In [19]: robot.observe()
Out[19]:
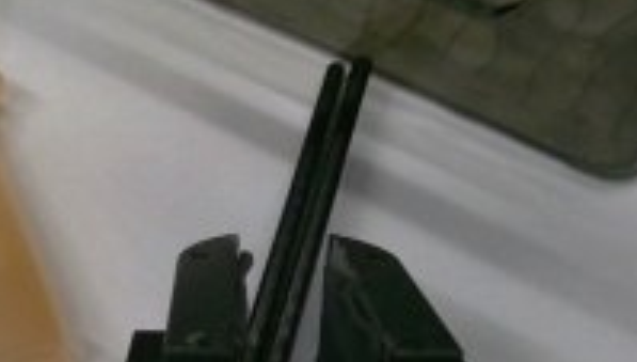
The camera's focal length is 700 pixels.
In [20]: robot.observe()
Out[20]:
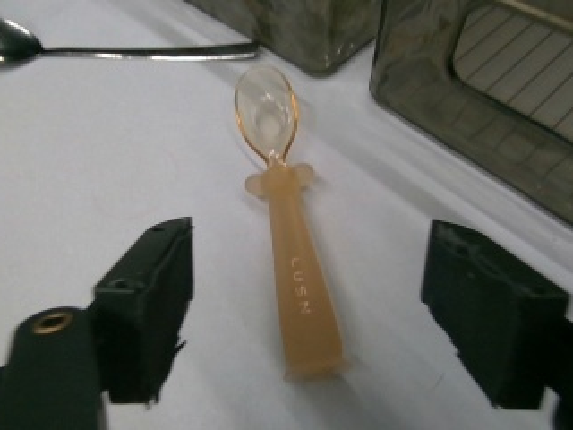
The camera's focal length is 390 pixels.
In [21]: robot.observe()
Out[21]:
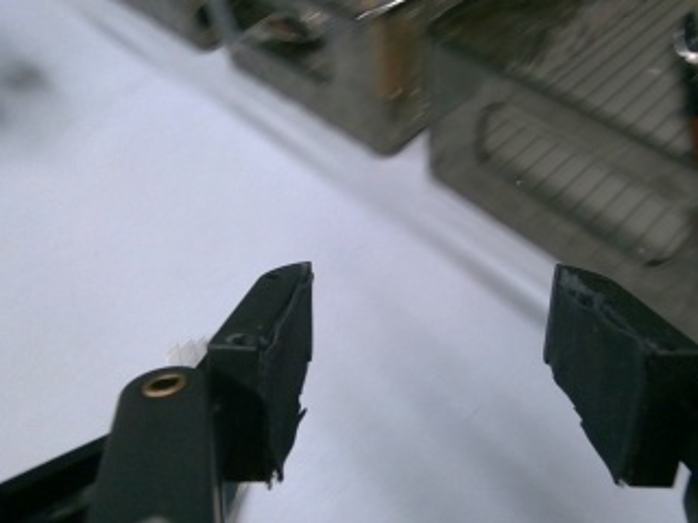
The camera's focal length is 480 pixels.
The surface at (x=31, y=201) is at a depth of 27.3 cm.
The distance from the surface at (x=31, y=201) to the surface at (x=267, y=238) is 14.3 cm.
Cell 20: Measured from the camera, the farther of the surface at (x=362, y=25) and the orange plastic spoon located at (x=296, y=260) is the surface at (x=362, y=25).
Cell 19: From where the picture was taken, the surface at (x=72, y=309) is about 13.7 cm away.
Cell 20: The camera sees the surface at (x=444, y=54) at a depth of 13.3 cm.
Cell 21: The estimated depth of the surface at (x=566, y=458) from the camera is 15.8 cm.
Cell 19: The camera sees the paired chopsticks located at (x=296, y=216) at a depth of 14.5 cm.
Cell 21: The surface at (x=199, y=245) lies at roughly 23.5 cm from the camera.
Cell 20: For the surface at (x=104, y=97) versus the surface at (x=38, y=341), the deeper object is the surface at (x=104, y=97).
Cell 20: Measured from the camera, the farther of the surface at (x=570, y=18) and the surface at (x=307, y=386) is the surface at (x=307, y=386).
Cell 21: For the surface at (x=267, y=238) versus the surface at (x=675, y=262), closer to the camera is the surface at (x=675, y=262).
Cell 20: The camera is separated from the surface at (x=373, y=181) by 15.9 cm.
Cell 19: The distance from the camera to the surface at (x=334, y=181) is 15.1 cm.
